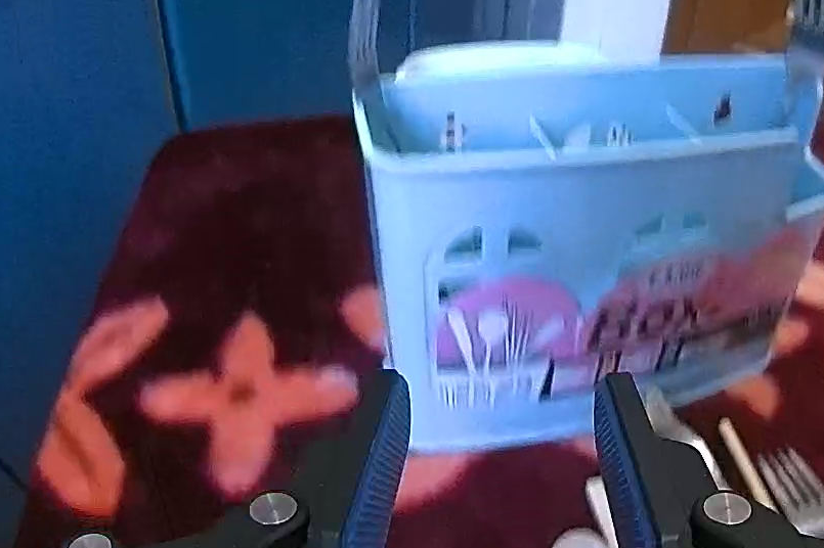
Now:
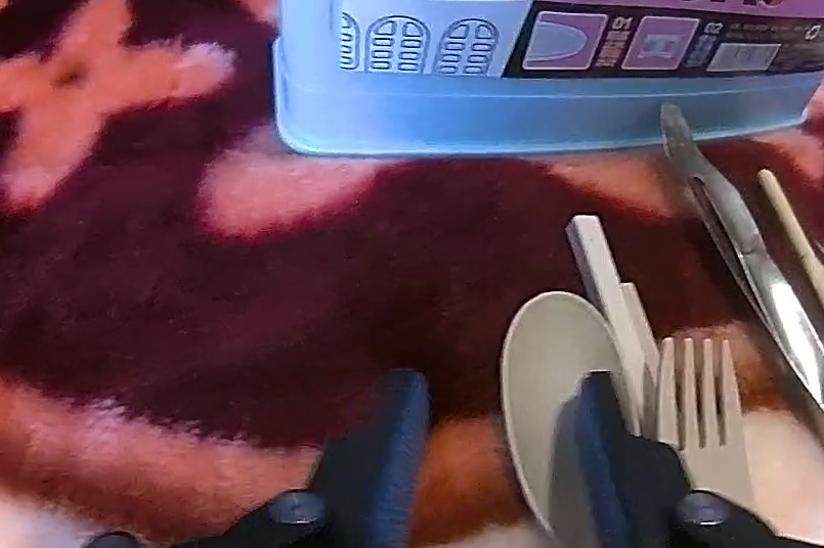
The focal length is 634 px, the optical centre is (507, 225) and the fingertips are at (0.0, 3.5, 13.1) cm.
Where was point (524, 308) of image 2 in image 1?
[559, 540]
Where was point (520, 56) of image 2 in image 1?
[547, 388]
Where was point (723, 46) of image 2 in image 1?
[684, 349]
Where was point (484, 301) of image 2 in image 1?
[534, 537]
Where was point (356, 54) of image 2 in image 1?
[448, 402]
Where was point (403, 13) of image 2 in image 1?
[473, 381]
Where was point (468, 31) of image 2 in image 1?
[513, 383]
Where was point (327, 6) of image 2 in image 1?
[428, 381]
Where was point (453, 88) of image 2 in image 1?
[509, 410]
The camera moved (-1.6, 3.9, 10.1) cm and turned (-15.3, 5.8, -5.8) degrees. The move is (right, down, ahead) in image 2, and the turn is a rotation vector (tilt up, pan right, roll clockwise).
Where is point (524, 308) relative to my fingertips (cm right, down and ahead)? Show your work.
Same point in image 1: (559, 540)
Lens distortion: noticeable, but triangulation still works here
Corrected for the turn = (559, 540) rotated by (15.3, -5.8, 5.8) degrees = (472, 350)
Shift in x = 472 - 524 = -52 px
Pixels from centre = 472 - 507 = -35 px
Depth = (focal length × move right - pixels from centre × move ahead) / shift = (634 × (-1.6) - (-35) × 10.1) / (-52) = (-1014.4 - (-353.5)) / (-52) = -660.9 / (-52) = 12.7 cm
Right of the camera = (x - centre x) × depth / focal length = (524 - 507) × 12.7 / 634 = 0.3 cm
Down from the camera = (y - centre y) × depth / focal length = (308 - 225) × 12.7 / 634 = 1.7 cm
From the fingertips = (right, down, depth) - fingertips = (0.3, 1.7, 12.7) - (0.0, 3.5, 13.1) = (0.3, -1.8, -0.4) cm
Between the fingers? no
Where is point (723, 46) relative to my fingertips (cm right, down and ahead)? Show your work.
Same point in image 1: (684, 349)
Lens distortion: too large to triangulate
Depth by eye ≈ 16.7 cm
Right of the camera ≈ 6.1 cm
Down from the camera ≈ -5.1 cm
From the fingertips = (right, down, depth) - fingertips = (6.1, -5.1, 16.7) - (0.0, 3.5, 13.1) = (6.1, -8.6, 3.6) cm
Between the fingers? no
